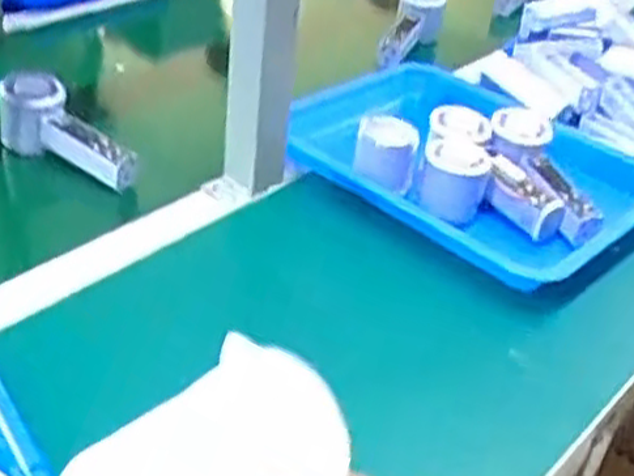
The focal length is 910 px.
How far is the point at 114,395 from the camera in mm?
887

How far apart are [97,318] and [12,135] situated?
7.40 inches

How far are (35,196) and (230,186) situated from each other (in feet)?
0.757

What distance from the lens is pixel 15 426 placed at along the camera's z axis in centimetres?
52.9

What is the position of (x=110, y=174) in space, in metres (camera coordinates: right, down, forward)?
(-0.181, -0.056, 0.794)

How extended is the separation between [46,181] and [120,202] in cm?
9.3

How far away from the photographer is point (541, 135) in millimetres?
829

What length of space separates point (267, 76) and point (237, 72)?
0.033 metres

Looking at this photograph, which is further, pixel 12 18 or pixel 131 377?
pixel 12 18

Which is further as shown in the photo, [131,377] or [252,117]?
[131,377]

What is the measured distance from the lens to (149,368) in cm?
87.0

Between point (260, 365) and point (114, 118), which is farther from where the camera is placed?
point (114, 118)

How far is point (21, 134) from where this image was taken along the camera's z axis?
83.2cm

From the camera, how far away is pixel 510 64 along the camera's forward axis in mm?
906

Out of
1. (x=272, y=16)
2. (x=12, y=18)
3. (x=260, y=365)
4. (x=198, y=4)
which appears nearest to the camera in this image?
(x=260, y=365)

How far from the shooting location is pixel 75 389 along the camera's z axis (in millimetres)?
889

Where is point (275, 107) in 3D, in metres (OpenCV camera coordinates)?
(-0.035, -0.108, 0.750)

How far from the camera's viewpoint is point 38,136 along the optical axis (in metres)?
0.825

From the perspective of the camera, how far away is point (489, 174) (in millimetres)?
767

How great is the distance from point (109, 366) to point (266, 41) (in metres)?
0.363

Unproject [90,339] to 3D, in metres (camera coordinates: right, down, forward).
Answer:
(-0.216, 0.097, 0.862)

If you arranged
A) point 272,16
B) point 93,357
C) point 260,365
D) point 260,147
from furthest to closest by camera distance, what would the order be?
point 93,357
point 260,147
point 272,16
point 260,365

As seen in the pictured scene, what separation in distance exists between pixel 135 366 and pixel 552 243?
40.6 cm
